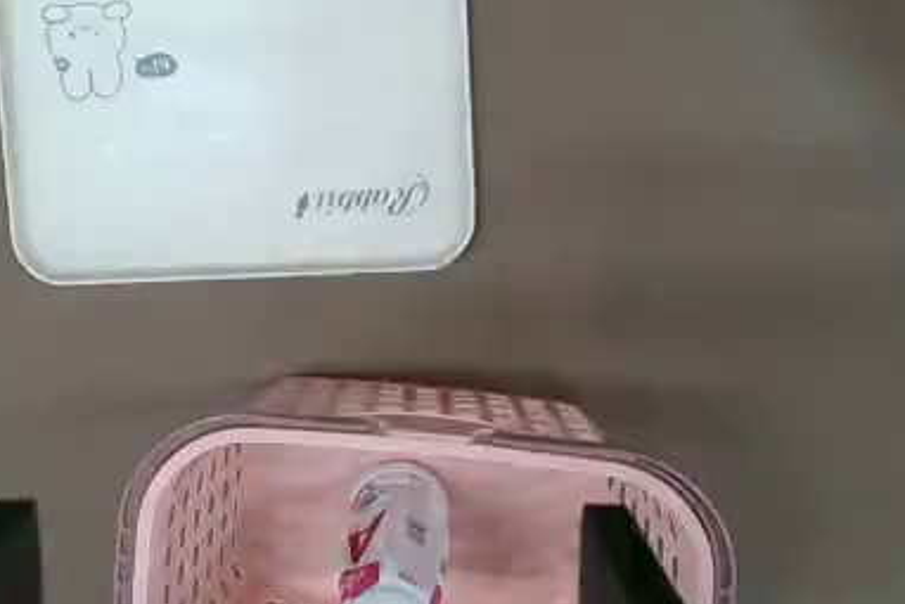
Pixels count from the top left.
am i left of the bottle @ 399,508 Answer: yes
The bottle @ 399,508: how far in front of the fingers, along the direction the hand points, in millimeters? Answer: Estimated 361 mm.
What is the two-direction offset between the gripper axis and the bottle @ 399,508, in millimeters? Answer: You'd move 22 mm to the right and 164 mm down.
